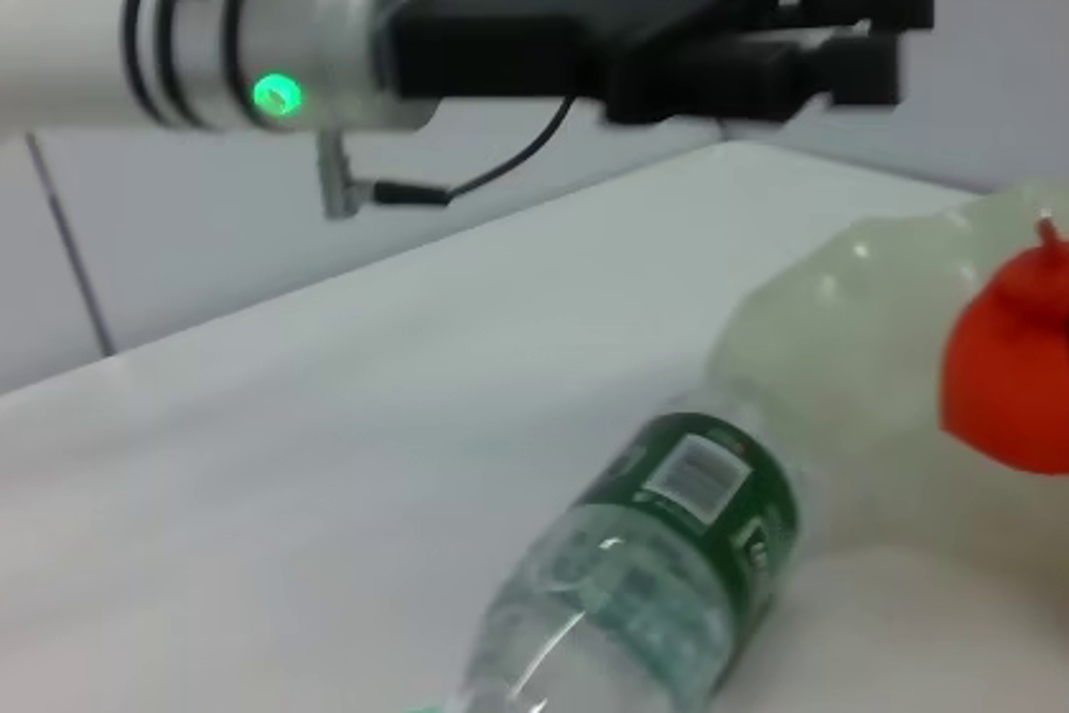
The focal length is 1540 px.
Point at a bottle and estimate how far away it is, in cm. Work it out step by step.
Position in the image: (612, 632)
Edges: (527, 556), (721, 677)
Size in the image = sqrt((721 - 527)^2 + (677 - 556)^2) = 229 px
True size: about 6.0 cm
Distance from the camera = focal length * true size / size in the image = 1540 * 6.0 / 229 = 40.3 cm
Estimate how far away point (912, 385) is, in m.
0.55
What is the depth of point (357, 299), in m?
0.85
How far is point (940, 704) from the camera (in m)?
0.41
